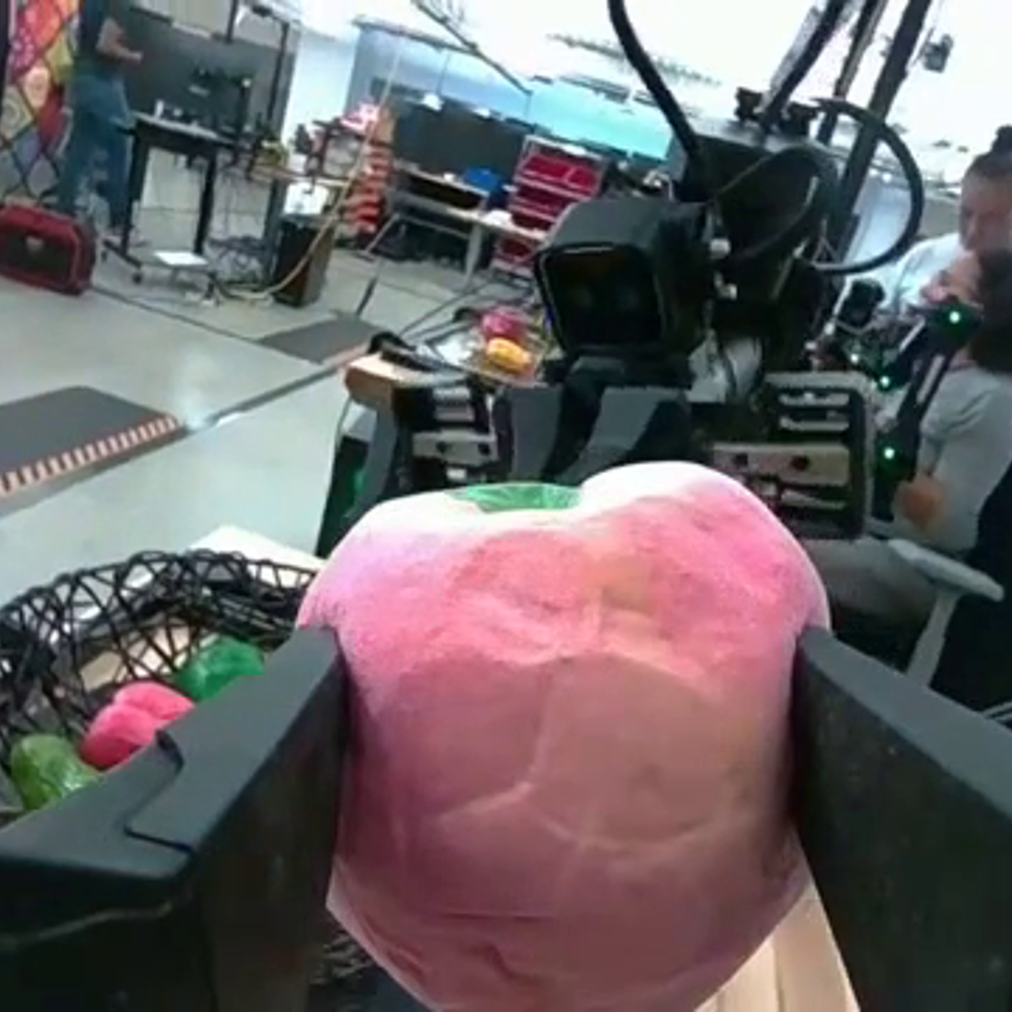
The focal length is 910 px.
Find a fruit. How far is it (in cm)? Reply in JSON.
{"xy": [566, 622], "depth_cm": 9.5}
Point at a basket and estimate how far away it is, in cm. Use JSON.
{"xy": [99, 631], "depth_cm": 57.8}
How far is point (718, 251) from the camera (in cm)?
33.7
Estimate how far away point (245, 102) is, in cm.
528.3
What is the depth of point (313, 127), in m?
5.439
